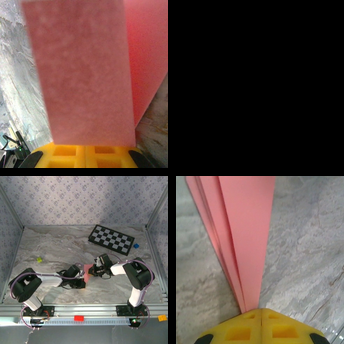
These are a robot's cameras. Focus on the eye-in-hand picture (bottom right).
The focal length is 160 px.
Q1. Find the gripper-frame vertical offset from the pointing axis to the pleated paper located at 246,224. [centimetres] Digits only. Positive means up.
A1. +6

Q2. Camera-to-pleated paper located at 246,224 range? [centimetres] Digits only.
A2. 7

